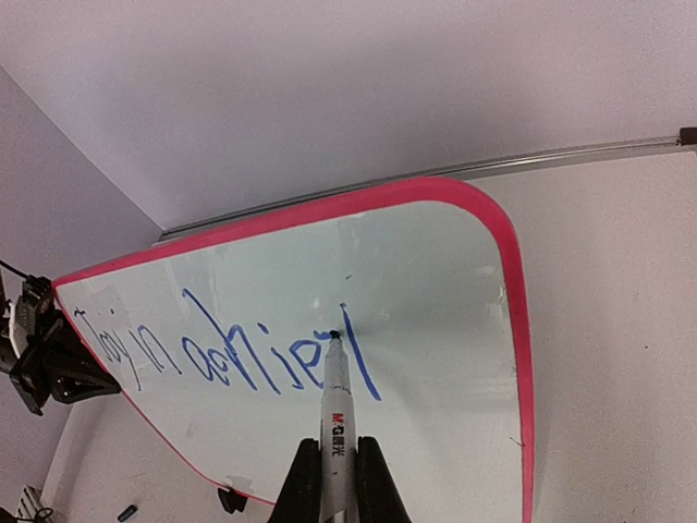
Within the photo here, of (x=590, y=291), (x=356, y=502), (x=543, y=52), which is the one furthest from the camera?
(x=543, y=52)

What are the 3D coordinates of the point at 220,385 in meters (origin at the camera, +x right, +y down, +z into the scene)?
(-0.075, 0.076, 0.218)

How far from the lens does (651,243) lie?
30.9cm

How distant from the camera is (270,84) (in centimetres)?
51.4

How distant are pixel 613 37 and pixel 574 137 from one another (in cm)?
16.1

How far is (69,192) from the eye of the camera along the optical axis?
0.725 m

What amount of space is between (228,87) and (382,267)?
531mm

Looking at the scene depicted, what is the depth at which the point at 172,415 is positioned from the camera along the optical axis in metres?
0.289

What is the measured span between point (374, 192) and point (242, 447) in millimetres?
238

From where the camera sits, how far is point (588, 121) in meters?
0.413

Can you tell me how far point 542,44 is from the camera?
0.356 meters

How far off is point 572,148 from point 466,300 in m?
0.477

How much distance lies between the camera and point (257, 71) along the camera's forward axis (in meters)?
0.500

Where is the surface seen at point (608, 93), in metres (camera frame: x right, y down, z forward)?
(0.349, -0.221, 0.368)

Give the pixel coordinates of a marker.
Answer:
(335, 404)

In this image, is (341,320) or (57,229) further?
(57,229)

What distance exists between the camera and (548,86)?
0.398m

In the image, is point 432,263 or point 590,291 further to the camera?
point 590,291
